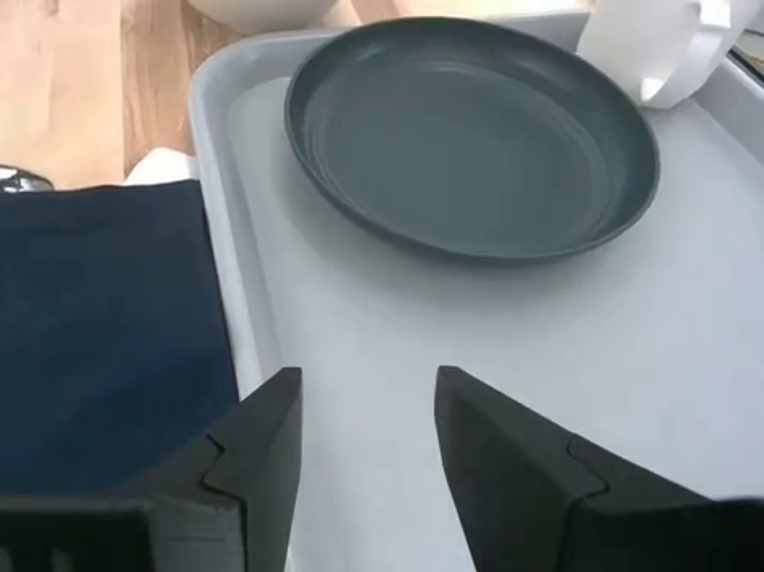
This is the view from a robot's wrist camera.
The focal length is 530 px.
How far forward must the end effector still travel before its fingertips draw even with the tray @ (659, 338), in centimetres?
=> It's 13.0 cm.
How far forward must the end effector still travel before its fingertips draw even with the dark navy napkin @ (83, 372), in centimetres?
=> It's 9.2 cm.
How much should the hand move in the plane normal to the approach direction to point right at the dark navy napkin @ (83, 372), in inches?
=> Move the gripper 4.2 in to the left and 1.9 in down.
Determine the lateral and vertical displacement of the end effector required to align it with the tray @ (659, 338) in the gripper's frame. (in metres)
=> The alignment correction needed for the tray @ (659, 338) in the tool frame is 0.149 m to the right and 0.050 m down.
